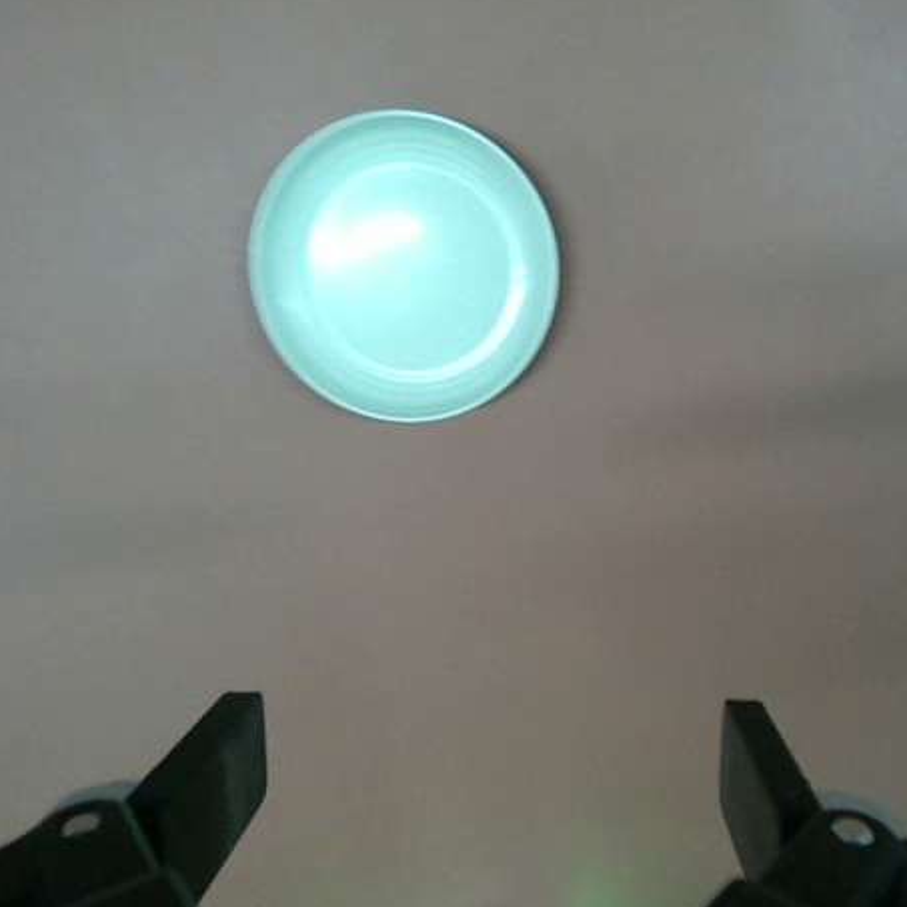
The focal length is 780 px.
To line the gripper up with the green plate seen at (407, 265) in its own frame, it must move 150 mm up.
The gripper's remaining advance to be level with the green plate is 373 mm.
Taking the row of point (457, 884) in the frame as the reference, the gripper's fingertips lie above it.
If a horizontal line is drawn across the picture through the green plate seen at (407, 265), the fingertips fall below it.
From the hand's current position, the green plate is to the left.
